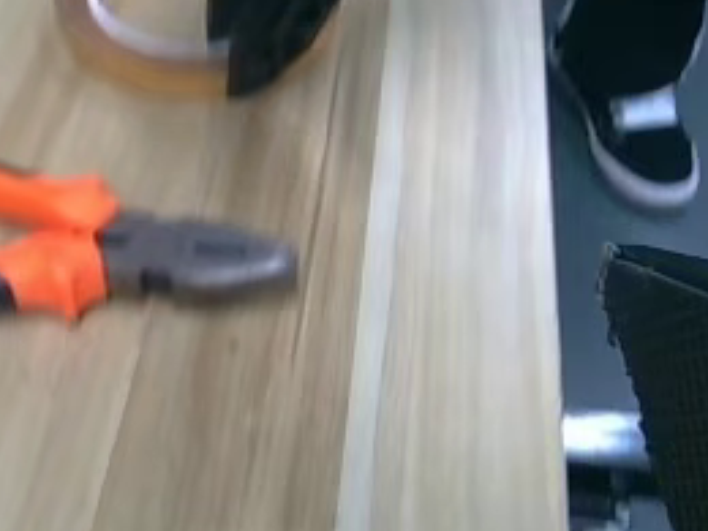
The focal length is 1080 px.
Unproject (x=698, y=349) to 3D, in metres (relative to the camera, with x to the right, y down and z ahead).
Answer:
(0.028, 0.007, 0.096)

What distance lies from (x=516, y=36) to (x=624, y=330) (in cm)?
29.8

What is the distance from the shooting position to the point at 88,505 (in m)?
0.258

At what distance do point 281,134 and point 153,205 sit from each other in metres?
0.051

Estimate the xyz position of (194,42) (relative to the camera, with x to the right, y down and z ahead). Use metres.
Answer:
(-0.056, -0.079, 0.372)

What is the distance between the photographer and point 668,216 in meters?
1.234

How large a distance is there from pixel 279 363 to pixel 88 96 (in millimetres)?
124

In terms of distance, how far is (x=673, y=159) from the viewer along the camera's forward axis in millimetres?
1251

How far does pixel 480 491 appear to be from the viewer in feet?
0.896

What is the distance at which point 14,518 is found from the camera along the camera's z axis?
25.3 cm

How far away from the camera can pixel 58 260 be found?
28.9 cm

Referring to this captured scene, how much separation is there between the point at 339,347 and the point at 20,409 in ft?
0.282

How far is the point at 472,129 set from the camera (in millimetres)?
357

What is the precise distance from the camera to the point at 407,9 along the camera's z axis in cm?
39.8

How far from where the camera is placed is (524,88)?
0.373m

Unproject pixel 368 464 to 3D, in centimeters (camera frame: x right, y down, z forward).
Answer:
(0.3, 4.9, 27.3)
